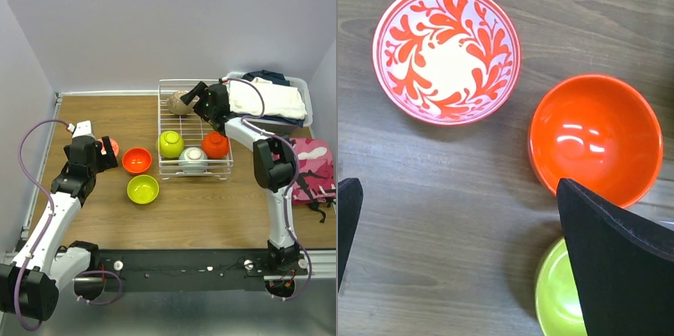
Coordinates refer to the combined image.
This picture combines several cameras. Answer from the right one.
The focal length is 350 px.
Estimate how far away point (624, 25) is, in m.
0.357
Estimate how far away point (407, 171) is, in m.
0.309
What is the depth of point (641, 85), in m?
0.350
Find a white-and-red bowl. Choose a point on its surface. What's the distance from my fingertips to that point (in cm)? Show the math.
Where the fingertips would meet: at (458, 187), depth ≈ 14.9 cm
White-and-red bowl: at (446, 52), depth ≈ 31.2 cm
Ahead = object depth - fingertip depth = 31.2 - 14.9 = 16.3 cm
Right of the fingertips ≈ -1.7 cm
Down from the fingertips ≈ -9.9 cm
Distance = sqrt(ahead^2 + right^2 + down^2) = sqrt(16.3^2 + (-1.7)^2 + (-9.9)^2) = 19.1 cm
